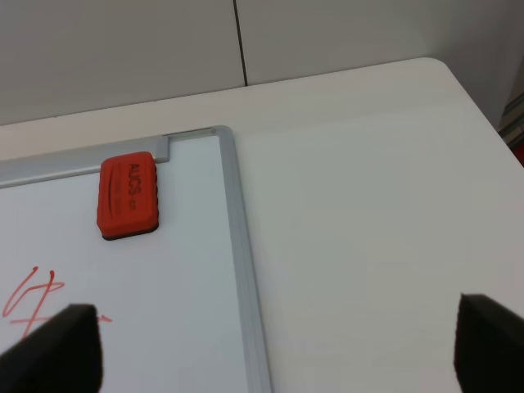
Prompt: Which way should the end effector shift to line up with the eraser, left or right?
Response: Left, that's it.

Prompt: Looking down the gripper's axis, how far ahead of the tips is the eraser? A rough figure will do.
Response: 15 inches from the fingertips.

